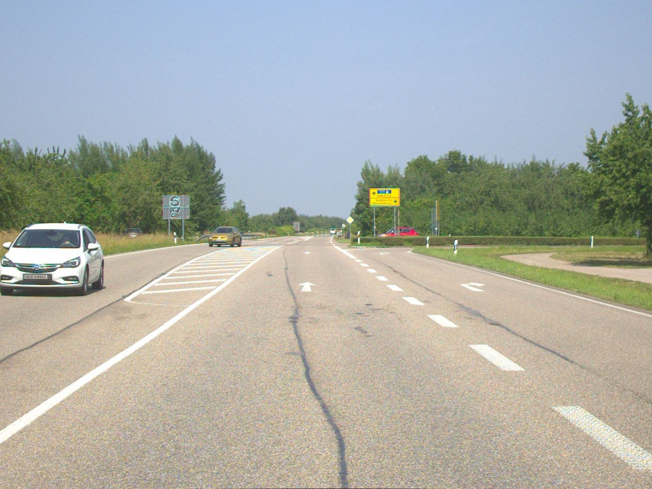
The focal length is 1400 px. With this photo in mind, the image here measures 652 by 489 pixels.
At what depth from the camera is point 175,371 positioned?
14240mm

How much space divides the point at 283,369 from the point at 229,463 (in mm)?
5730

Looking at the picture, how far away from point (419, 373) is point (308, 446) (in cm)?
499

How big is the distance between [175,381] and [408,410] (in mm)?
2936

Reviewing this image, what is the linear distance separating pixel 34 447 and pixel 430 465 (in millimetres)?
2642

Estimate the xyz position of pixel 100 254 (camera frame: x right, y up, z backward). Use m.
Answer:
(-4.84, -0.21, -30.04)

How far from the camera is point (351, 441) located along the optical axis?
9.70m

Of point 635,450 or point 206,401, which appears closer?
point 635,450

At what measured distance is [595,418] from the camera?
10.9 metres

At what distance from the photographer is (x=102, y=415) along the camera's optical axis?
10952 millimetres

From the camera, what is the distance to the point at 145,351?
1652 centimetres

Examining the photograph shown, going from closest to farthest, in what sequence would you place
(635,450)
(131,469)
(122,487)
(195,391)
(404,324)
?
(122,487), (131,469), (635,450), (195,391), (404,324)

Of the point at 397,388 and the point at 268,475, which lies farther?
the point at 397,388

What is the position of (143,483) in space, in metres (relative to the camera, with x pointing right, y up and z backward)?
(-1.06, -1.38, -8.12)

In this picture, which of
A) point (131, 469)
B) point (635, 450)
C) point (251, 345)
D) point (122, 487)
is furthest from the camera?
point (251, 345)

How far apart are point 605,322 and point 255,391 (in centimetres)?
1038

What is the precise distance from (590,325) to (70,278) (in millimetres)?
12454

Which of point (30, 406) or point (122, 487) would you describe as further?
point (30, 406)

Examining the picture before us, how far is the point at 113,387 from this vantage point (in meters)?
12.8

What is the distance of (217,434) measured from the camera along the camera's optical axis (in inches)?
392

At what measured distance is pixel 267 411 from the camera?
1116cm

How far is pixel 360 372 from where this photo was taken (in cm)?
1432

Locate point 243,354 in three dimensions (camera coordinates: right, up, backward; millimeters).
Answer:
(-953, -1266, -16126)
